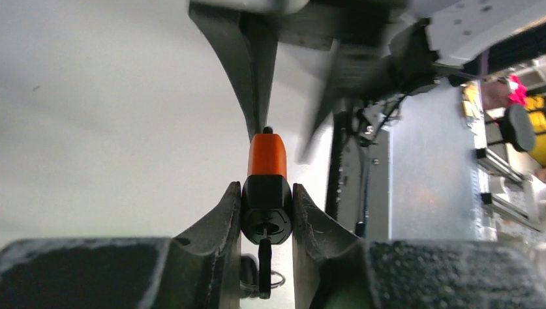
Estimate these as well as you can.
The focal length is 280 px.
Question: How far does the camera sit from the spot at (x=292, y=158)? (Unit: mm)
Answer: 373 millimetres.

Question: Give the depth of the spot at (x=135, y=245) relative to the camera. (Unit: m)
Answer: 0.034 metres.

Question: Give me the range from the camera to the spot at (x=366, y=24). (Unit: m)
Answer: 0.110 metres.

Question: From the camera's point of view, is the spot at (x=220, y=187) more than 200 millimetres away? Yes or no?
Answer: Yes.

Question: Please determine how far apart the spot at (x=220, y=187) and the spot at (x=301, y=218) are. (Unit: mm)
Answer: 220 millimetres.

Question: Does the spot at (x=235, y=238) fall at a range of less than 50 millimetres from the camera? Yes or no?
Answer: No.

